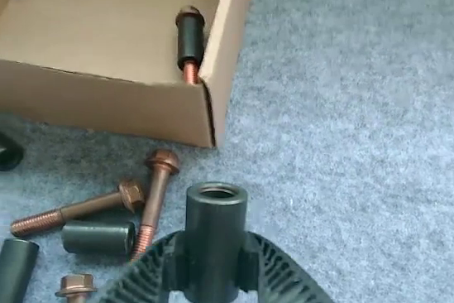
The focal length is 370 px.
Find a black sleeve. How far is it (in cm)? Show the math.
Pixel: (212, 239)
Edge pixels: (185, 243), (242, 245)
Span in the image = sqrt((242 - 185)^2 + (245 - 243)^2) = 57 px
Actual span ≈ 1.8 cm
Depth = focal length * actual span / span in the image = 370 * 1.8 / 57 = 11.7 cm
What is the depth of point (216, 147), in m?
0.232
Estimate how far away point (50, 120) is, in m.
0.231
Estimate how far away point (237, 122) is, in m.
0.240
